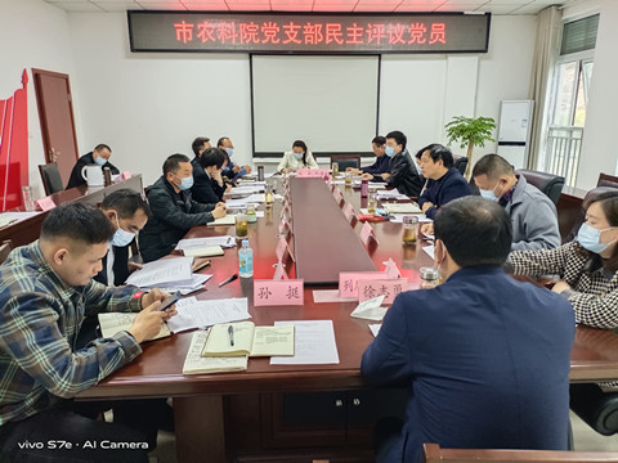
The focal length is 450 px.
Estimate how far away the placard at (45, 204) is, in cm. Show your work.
Endpoints: (38, 207), (53, 200)
True size ~ 13.7 cm
Apparent size = sqrt((53 - 38)**2 + (207 - 200)**2) = 17 px
Depth = focal length * true size / apparent size = 450 * 13.7 / 17 = 362.6 cm
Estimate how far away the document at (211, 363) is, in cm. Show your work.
Endpoints: (184, 360), (247, 360)
True size ~ 20.7 cm
Apparent size = 247 - 184 = 63 px
Depth = focal length * true size / apparent size = 450 * 20.7 / 63 = 147.9 cm
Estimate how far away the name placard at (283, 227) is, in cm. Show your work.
Endpoints: (284, 217), (284, 234)
True size ~ 11.7 cm
Apparent size = 234 - 217 = 17 px
Depth = focal length * true size / apparent size = 450 * 11.7 / 17 = 309.7 cm
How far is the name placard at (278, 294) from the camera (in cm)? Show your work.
Endpoints: (253, 293), (303, 292)
True size ~ 20.3 cm
Apparent size = sqrt((303 - 253)**2 + (293 - 292)**2) = 50 px
Depth = focal length * true size / apparent size = 450 * 20.3 / 50 = 182.7 cm
